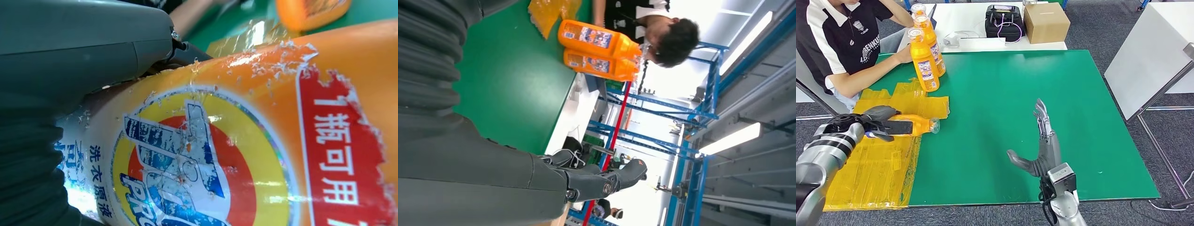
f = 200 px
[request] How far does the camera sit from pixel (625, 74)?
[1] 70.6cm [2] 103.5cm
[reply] 1
